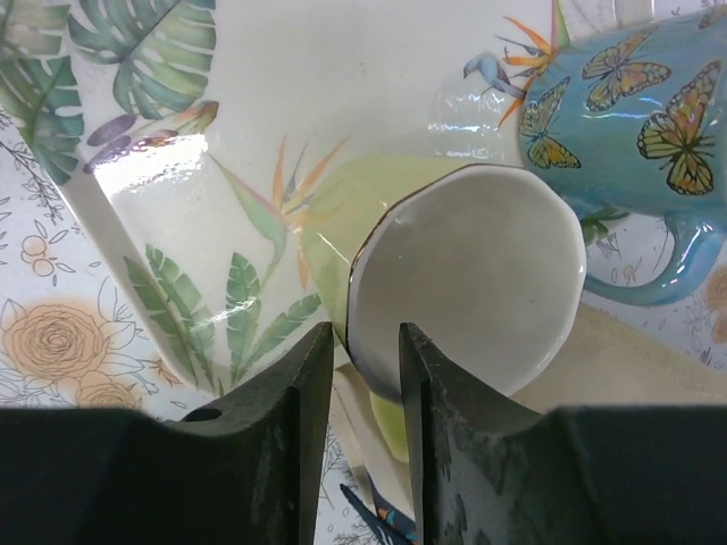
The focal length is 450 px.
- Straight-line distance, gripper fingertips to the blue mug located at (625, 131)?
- Roughly 13.6 cm
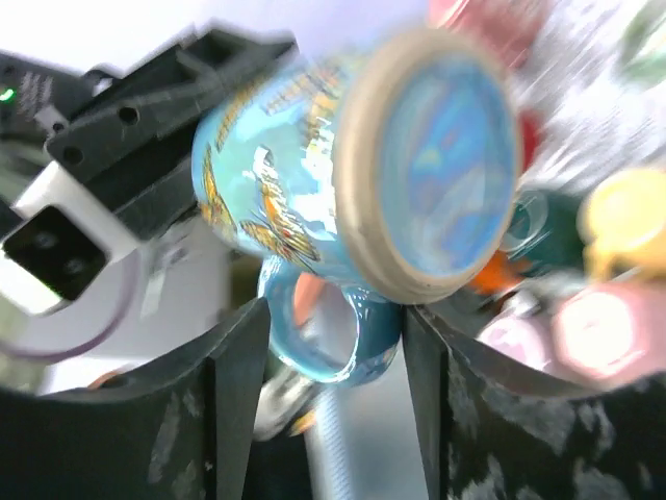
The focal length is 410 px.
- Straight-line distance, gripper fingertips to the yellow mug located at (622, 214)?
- Roughly 24.5 cm
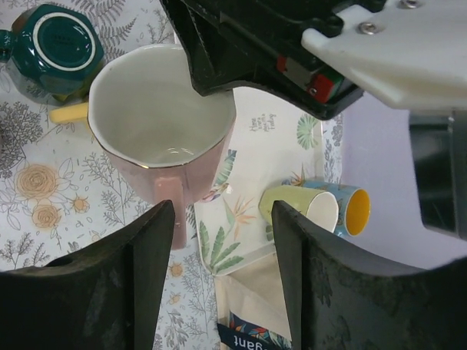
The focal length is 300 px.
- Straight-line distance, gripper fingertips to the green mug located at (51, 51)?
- Roughly 20.4 cm
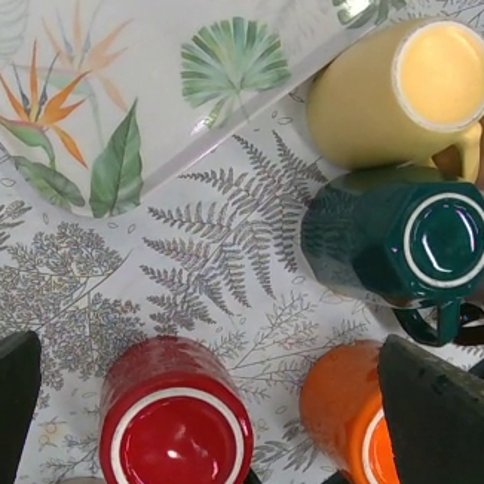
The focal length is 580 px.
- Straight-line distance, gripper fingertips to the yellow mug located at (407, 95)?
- Roughly 19.8 cm
